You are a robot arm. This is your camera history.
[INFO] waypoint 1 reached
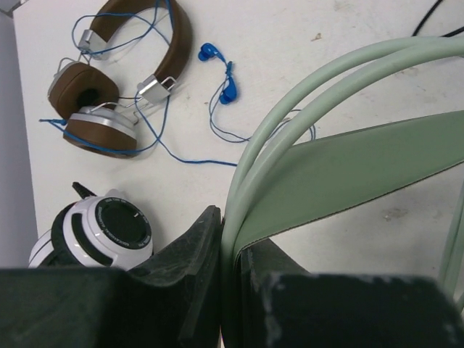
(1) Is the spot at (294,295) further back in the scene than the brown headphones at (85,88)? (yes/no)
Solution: No
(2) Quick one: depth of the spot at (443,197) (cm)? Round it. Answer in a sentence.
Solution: I'd estimate 26 cm.
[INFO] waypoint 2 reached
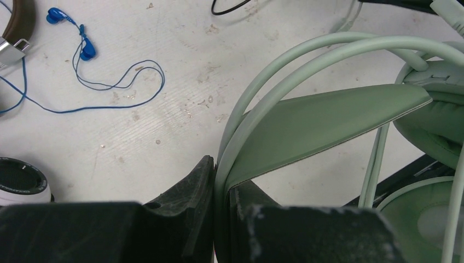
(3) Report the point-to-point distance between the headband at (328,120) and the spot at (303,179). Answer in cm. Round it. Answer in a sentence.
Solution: It comes to 29 cm.
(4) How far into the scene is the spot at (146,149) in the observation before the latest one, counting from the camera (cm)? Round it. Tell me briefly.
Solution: Depth: 40 cm.
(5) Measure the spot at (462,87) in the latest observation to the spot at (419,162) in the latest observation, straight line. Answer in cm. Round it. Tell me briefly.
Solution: Best guess: 37 cm.
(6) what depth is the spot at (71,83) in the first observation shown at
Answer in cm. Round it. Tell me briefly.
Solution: 37 cm, roughly.
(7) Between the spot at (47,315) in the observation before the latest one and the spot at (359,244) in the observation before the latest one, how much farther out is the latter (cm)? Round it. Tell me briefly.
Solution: Around 26 cm deeper.
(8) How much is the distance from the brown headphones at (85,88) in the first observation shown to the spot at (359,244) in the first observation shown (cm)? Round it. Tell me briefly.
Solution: ~35 cm
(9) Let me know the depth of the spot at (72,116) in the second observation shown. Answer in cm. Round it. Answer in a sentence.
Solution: It's roughly 33 cm from the lens.
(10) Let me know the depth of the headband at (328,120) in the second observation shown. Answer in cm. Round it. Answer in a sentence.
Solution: It's 11 cm away.
